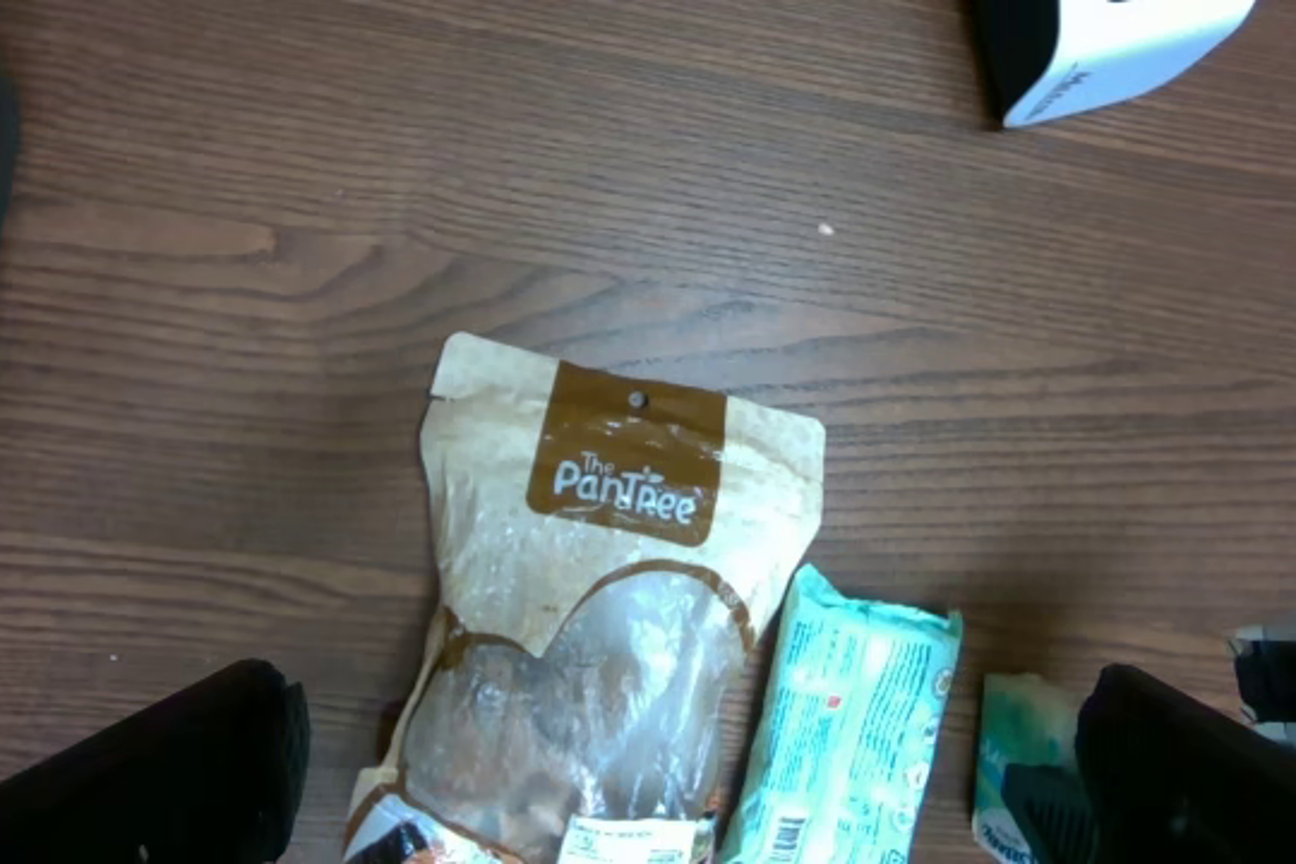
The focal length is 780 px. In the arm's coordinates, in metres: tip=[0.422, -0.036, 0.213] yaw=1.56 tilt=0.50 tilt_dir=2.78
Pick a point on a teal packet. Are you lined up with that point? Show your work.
Teal packet: at (865, 661)
Spot straight below the gripper: (567, 533)
Offset right in the image ≈ 0.116 m
Offset up in the image ≈ -0.053 m
Image right, in the arm's axes = (cos(yaw), sin(yaw)) = (cos(1.56), sin(1.56)) = (0.011, 1.000)
Image up, in the arm's axes = (-sin(yaw), cos(yaw)) = (-1.000, 0.011)
Move = offset right * image right + offset up * image up = 0.116 * (0.011, 1.000) + (-0.053) * (-1.000, 0.011) = (0.054, 0.115) m
Target = tip + move = (0.422, -0.036) + (0.054, 0.115) = (0.476, 0.079) m
Length of the move = sqrt(0.054^2 + 0.115^2) = 0.127 m
Lined up (within 0.02 m)? 0.127 >= 0.02, so no
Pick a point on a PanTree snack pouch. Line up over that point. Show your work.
PanTree snack pouch: at (630, 490)
Spot straight below the gripper: (567, 533)
Offset right in the image ≈ 0.023 m
Offset up in the image ≈ 0.015 m
Image right, in the arm's axes = (cos(yaw), sin(yaw)) = (cos(1.56), sin(1.56)) = (0.011, 1.000)
Image up, in the arm's axes = (-sin(yaw), cos(yaw)) = (-1.000, 0.011)
Move = offset right * image right + offset up * image up = 0.023 * (0.011, 1.000) + 0.015 * (-1.000, 0.011) = (-0.015, 0.023) m
Target = tip + move = (0.422, -0.036) + (-0.015, 0.023) = (0.407, -0.013) m
Length of the move = sqrt((-0.015)^2 + 0.023^2) = 0.027 m
Lined up before moving (within 0.02 m)? 0.027 >= 0.02, so no
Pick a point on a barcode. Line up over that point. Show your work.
Barcode: at (790, 826)
Spot straight below the gripper: (567, 533)
Offset right in the image ≈ 0.087 m
Offset up in the image ≈ -0.117 m
Image right, in the arm's axes = (cos(yaw), sin(yaw)) = (cos(1.56), sin(1.56)) = (0.011, 1.000)
Image up, in the arm's axes = (-sin(yaw), cos(yaw)) = (-1.000, 0.011)
Move = offset right * image right + offset up * image up = 0.087 * (0.011, 1.000) + (-0.117) * (-1.000, 0.011) = (0.118, 0.086) m
Target = tip + move = (0.422, -0.036) + (0.118, 0.086) = (0.540, 0.050) m
Length of the move = sqrt(0.118^2 + 0.086^2) = 0.146 m
Lined up before moving (within 0.02 m)? 0.146 >= 0.02, so no
